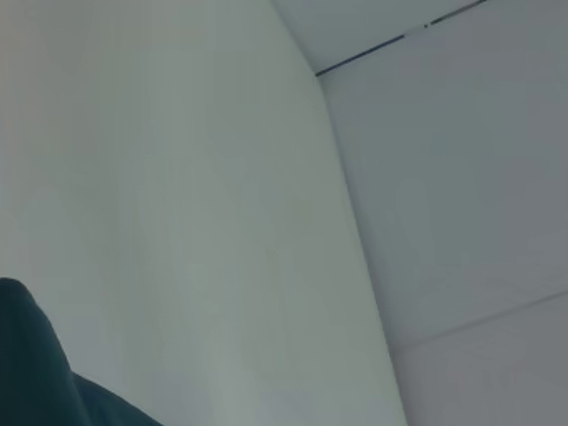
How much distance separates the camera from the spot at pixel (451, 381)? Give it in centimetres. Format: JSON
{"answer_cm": 101.2}
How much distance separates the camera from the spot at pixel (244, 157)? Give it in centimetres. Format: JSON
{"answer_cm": 78.9}
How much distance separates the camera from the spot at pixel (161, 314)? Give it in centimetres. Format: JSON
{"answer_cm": 50.7}
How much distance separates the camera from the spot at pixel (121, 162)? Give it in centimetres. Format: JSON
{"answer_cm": 53.3}
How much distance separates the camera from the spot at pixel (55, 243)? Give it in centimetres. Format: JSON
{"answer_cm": 42.8}
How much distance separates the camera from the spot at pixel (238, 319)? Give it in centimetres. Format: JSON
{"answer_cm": 61.9}
